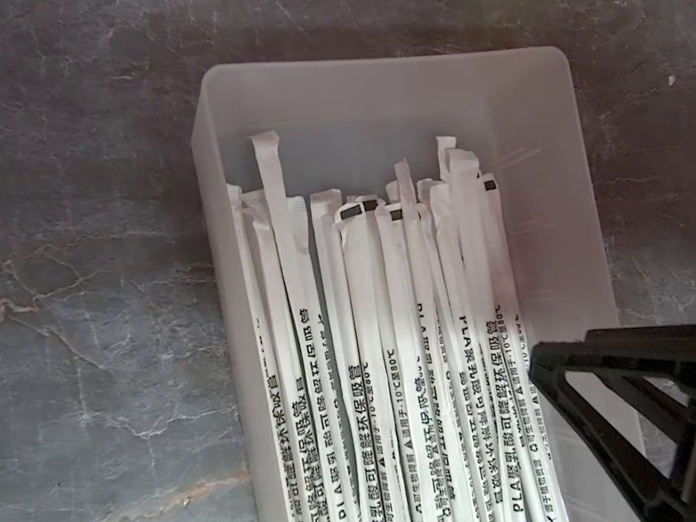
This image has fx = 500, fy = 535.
Which of the spot at (645, 316) or the spot at (213, 468) is the shorter distance from the camera?
A: the spot at (645, 316)
B: the spot at (213, 468)
=> B
what is distance between the spot at (671, 13) and the spot at (213, 468)
A: 40 centimeters
B: 18 centimeters
C: 8 centimeters
=> A
How far is the spot at (33, 403) from where the picture was taken?
A: 124 centimeters
B: 36 centimeters
C: 20 centimeters
D: 67 centimeters
=> C
So how far is the spot at (484, 149) from the spot at (33, 403)?
A: 68 centimeters
B: 42 centimeters
C: 25 centimeters
D: 112 centimeters
=> C
Distance of the spot at (164, 231) relative to the spot at (59, 395)?
A: 8 centimeters
B: 5 centimeters
=> A
